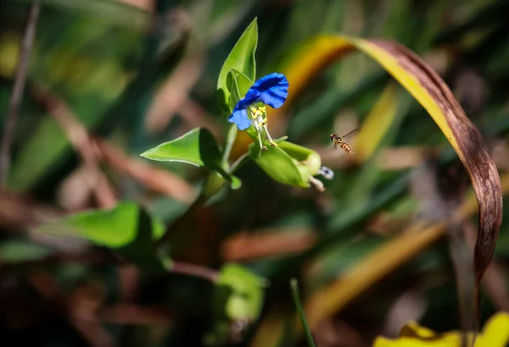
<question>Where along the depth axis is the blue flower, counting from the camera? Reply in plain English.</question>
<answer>It's about 11.4 in away.</answer>
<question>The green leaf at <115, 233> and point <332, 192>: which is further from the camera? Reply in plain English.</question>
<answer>Point <332, 192> is more distant.</answer>
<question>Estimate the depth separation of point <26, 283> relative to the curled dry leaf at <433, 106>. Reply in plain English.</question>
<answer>About 6.7 in.</answer>
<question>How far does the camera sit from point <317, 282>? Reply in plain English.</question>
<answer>That's 17.8 in.</answer>
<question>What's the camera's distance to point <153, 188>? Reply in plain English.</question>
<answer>Its depth is about 19.3 in.</answer>
